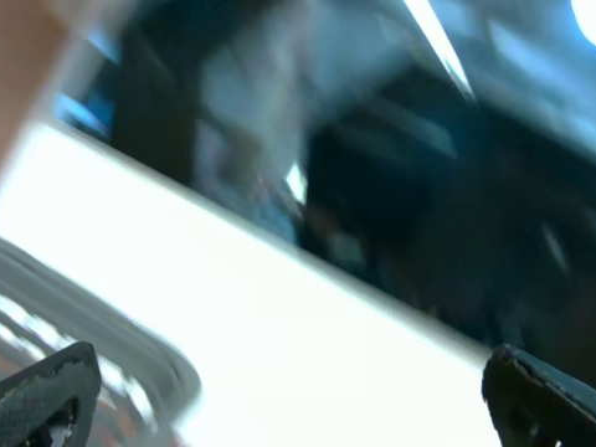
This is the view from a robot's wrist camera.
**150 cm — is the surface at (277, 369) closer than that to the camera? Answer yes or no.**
Yes

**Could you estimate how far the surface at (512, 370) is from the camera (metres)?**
Looks like 0.086 m.

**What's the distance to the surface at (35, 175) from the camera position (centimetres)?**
The surface at (35, 175) sits about 70.2 cm away.

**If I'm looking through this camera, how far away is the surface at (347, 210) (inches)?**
28.6 in from the camera.

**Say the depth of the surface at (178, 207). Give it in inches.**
I'd estimate 27.6 in.

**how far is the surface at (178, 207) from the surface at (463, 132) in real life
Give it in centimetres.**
It's about 52.7 cm.

